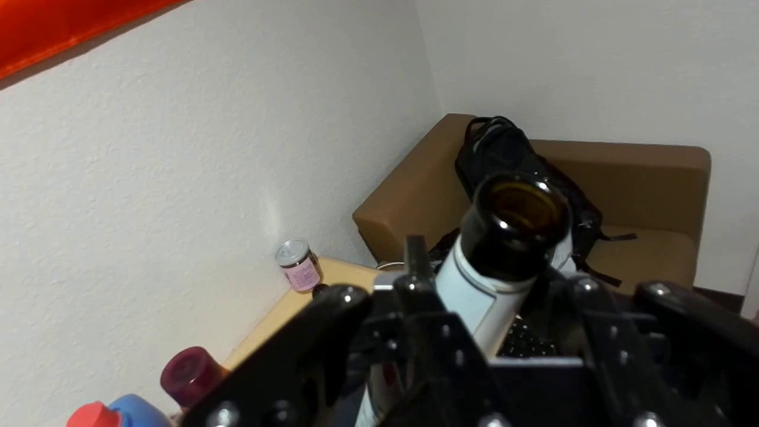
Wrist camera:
In terms of the image's left and right, which way does the jar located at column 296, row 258 go to reach the black backpack located at column 496, row 150?
Right.
Does the jar measure more than 20 centimeters in width? Yes or no?
No.
in the photo, does the black backpack located at column 496, row 150 have to go down or up to get to the jar?
Down.
